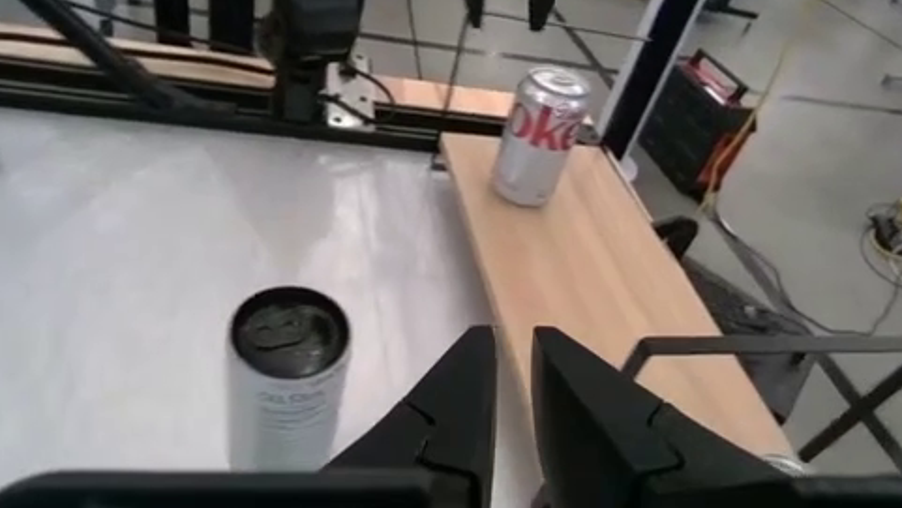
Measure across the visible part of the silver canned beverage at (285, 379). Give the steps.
True span ≈ 5.1 cm
Edges: (227, 379), (344, 379)
Apparent span = 344 − 227 = 117 px
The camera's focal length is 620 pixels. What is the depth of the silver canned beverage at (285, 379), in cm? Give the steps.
Depth = focal length × true span / apparent span = 620 × 5.1 / 117 = 27.0 cm
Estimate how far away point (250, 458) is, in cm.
29.2
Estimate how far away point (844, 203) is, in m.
3.014
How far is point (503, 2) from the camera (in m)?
3.956
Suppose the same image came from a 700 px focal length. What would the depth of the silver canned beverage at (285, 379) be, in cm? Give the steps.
Depth = focal length × true span / apparent span = 700 × 5.1 / 117 = 30.5 cm
